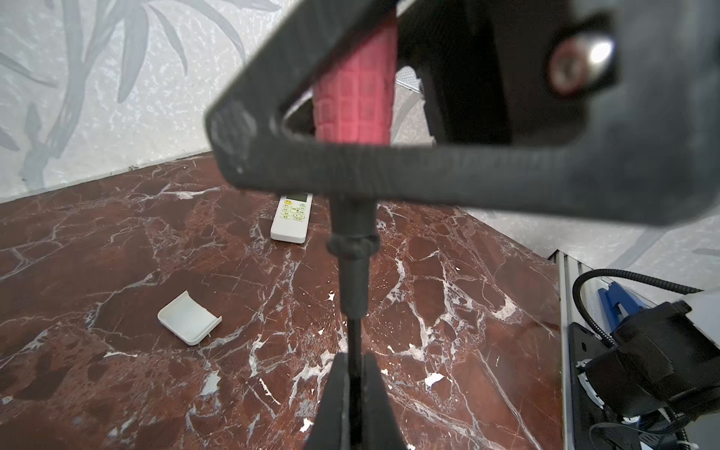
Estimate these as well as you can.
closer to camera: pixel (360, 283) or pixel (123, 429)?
pixel (360, 283)
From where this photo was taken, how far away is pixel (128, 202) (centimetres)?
approximately 38.0 cm
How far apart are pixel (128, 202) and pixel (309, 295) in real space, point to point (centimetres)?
approximately 30.9 cm
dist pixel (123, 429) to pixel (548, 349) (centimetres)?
approximately 51.1 cm
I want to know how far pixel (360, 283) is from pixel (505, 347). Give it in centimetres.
approximately 38.9 cm
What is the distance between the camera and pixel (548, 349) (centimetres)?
approximately 37.9 cm
